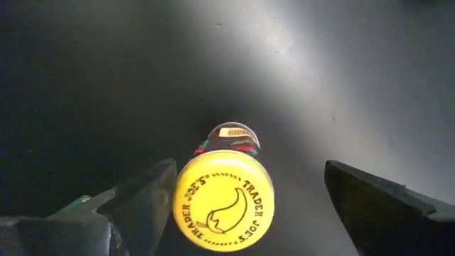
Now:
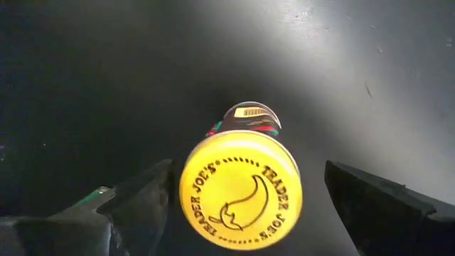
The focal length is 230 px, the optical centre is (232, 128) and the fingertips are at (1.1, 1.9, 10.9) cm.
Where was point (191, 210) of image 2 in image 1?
[182, 215]
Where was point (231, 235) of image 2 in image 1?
[214, 237]
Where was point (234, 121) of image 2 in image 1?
[219, 140]
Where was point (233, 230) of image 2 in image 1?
[217, 234]
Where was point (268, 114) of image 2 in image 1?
[248, 135]
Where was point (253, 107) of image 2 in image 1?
[235, 127]
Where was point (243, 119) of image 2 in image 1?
[227, 138]
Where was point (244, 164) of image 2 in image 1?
[228, 178]
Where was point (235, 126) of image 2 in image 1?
[220, 144]
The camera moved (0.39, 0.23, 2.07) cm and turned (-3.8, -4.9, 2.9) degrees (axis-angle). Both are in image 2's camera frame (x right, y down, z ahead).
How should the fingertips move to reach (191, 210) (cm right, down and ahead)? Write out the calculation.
Match in image 1: (182, 215)
Lens distortion: small
Corrected for the turn = (182, 215) rotated by (3.8, 4.9, -2.9) degrees = (207, 199)
Shift in x = 207 - 191 = 16 px
Pixels from centre = 207 - 232 = -25 px
Depth = (focal length * move right - pixels from centre * move ahead) / shift = (230 * 0.39 - (-25) * 2.07) / 16 = (89.7 - (-51.75)) / 16 = 141.45 / 16 = 8.8 cm
Right of the camera = (x - centre x) * depth / focal length = (191 - 232) * 8.8 / 230 = -1.6 cm
Down from the camera = (y - centre y) * depth / focal length = (210 - 128) * 8.8 / 230 = 3.1 cm
From the fingertips = (right, down, depth) - fingertips = (-1.6, 3.1, 8.8) - (1.1, 1.9, 10.9) = (-2.7, 1.2, -2.1) cm
Would closing now pinch that exact spot? maybe
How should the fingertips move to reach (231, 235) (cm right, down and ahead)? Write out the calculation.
Match in image 1: (214, 237)
Lens distortion: small
Corrected for the turn = (214, 237) rotated by (3.8, 4.9, -2.9) degrees = (239, 219)
Shift in y = 219 - 235 = -16 px
Pixels from centre = 219 - 128 = 91 px
Depth = (focal length * move down - pixels from centre * move ahead) / shift = (230 * 0.23 - 91 * 2.07) / (-16) = (52.9 - 188.37) / (-16) = -135.47 / (-16) = 8.5 cm
Right of the camera = (x - centre x) * depth / focal length = (231 - 232) * 8.5 / 230 = 0.0 cm
Down from the camera = (y - centre y) * depth / focal length = (235 - 128) * 8.5 / 230 = 4.0 cm
From the fingertips = (right, down, depth) - fingertips = (0.0, 4.0, 8.5) - (1.1, 1.9, 10.9) = (-1.1, 2.1, -2.4) cm
Would closing now pinch that exact spot? maybe
